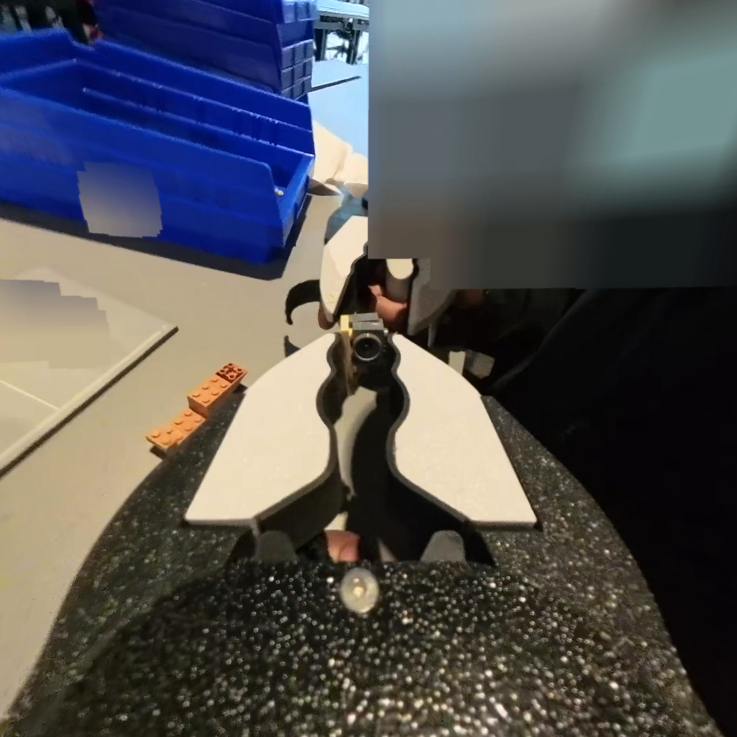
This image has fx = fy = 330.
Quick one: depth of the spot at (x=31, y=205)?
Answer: It's about 30.9cm away.
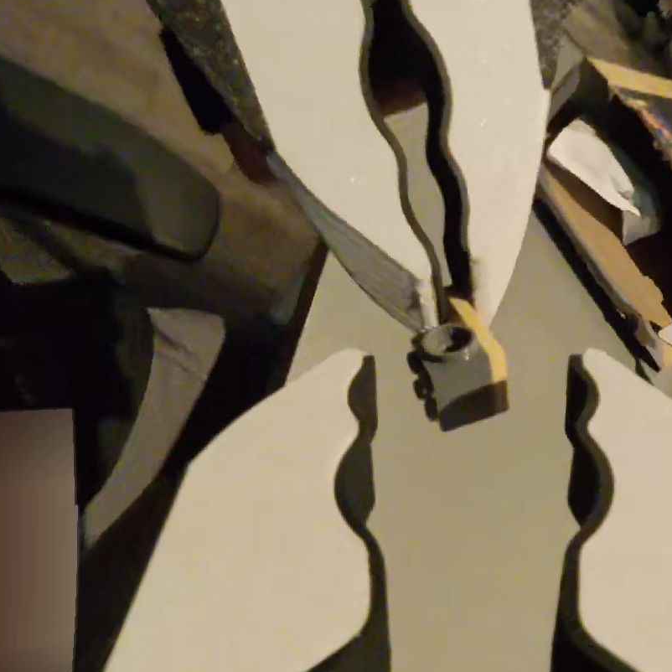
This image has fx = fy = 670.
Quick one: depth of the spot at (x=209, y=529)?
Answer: It's about 8.7cm away.
